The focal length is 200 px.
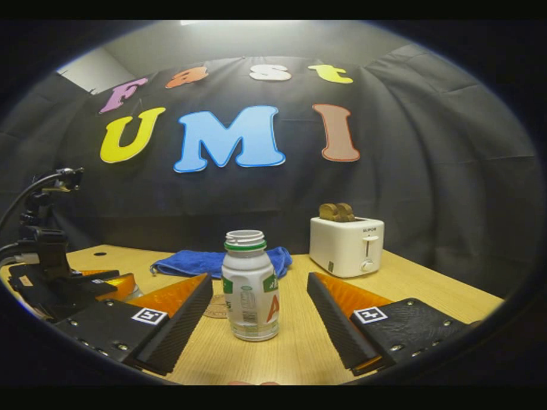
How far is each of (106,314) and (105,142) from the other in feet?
3.204

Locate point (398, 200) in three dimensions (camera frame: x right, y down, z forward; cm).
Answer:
(51.2, -3.2, 68.1)

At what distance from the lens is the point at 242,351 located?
180 millimetres

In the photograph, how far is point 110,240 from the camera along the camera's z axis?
2.031 ft

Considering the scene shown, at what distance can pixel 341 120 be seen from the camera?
0.674 metres

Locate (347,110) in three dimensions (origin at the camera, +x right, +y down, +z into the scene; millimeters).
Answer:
(318, -443, 679)

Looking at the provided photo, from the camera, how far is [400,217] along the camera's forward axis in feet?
2.235

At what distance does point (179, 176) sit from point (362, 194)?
675 mm

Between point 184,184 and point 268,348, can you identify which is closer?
point 268,348

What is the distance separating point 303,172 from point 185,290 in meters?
0.613

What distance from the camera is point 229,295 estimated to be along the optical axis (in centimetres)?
20.5

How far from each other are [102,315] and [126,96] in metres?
1.162

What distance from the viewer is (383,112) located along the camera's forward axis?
689mm

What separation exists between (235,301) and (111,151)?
91.2 centimetres

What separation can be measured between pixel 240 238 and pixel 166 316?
150 mm

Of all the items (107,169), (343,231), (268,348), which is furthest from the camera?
(107,169)

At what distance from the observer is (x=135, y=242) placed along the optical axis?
2.153 ft

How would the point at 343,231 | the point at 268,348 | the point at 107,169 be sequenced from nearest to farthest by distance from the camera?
the point at 268,348 < the point at 343,231 < the point at 107,169

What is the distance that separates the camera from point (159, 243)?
660 millimetres

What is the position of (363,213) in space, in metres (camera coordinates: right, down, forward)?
(0.336, 0.027, 0.672)

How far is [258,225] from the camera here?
2.169ft

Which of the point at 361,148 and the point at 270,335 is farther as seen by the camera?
the point at 361,148

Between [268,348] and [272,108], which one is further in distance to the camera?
[272,108]
